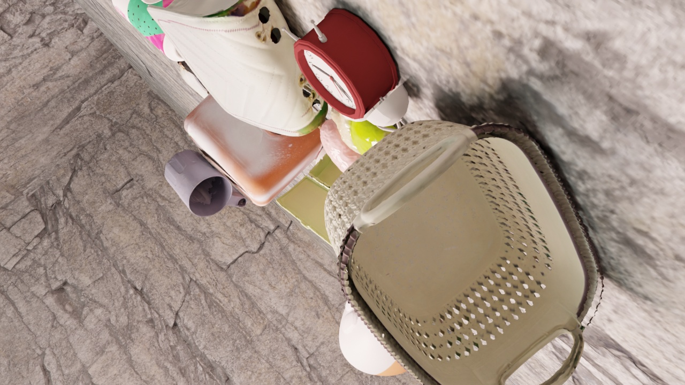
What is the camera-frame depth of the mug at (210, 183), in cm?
89.1
